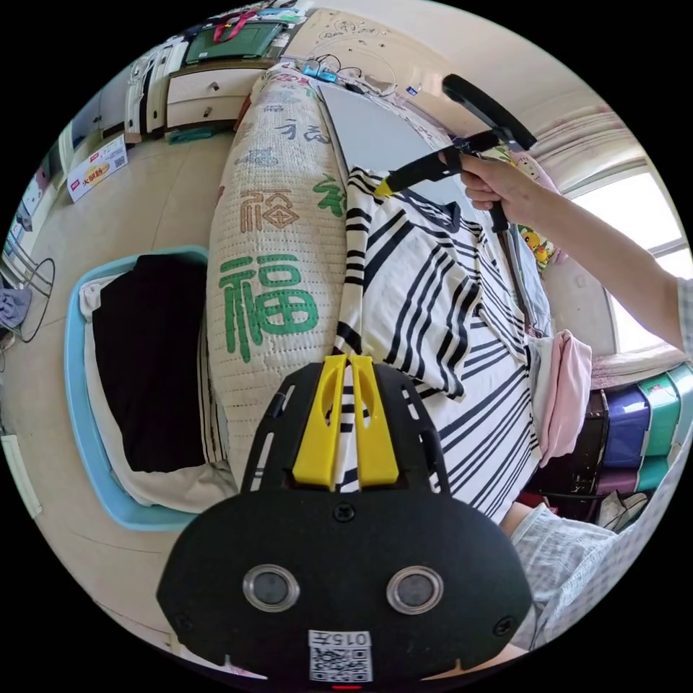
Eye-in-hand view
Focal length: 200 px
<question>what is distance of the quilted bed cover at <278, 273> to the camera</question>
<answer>22.8 cm</answer>
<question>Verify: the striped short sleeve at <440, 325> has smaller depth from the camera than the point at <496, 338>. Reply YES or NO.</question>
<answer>YES</answer>
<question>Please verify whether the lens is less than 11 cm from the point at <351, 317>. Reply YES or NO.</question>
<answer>NO</answer>
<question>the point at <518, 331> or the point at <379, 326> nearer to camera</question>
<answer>the point at <379, 326></answer>
